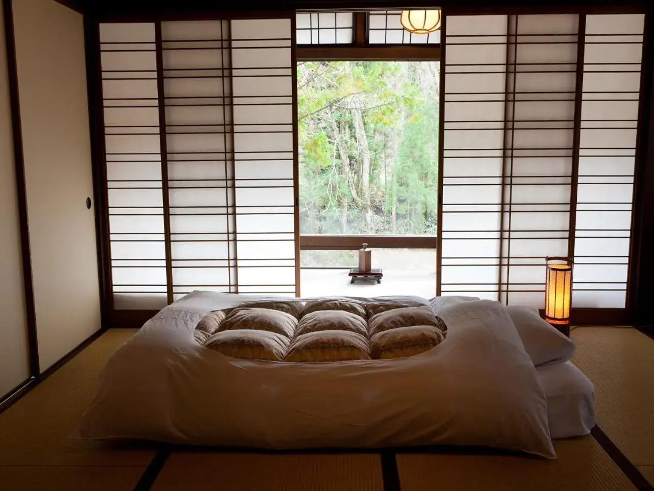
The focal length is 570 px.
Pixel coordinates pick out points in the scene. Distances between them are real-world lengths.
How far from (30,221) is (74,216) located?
2.16 feet

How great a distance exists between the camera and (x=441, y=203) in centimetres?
466

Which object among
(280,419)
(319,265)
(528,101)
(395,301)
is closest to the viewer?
(280,419)

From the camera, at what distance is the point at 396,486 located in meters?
2.30

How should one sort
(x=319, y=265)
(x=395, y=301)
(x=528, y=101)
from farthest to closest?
(x=319, y=265) → (x=528, y=101) → (x=395, y=301)

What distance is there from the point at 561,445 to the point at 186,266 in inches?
125

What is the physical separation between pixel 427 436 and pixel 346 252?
735 centimetres

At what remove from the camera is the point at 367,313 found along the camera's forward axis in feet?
10.6

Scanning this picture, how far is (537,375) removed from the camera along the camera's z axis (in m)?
2.56

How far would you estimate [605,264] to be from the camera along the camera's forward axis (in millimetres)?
4699

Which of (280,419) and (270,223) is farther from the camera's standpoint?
(270,223)

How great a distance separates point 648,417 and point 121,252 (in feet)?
12.9

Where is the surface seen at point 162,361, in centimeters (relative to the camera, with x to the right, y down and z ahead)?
(-74, 53, 260)

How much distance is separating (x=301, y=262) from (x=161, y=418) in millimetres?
7127

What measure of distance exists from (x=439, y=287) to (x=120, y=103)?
2.99m

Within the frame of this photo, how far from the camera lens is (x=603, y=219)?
4645 millimetres

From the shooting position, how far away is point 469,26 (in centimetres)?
454

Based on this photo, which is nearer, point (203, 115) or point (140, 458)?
point (140, 458)

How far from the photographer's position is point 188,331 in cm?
285

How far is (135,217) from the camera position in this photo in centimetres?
471

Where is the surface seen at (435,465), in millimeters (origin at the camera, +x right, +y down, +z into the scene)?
(464, 939, 2449)

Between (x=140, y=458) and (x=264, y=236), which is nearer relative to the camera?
(x=140, y=458)

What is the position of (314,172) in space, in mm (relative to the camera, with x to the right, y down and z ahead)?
(-202, -1175, 9242)
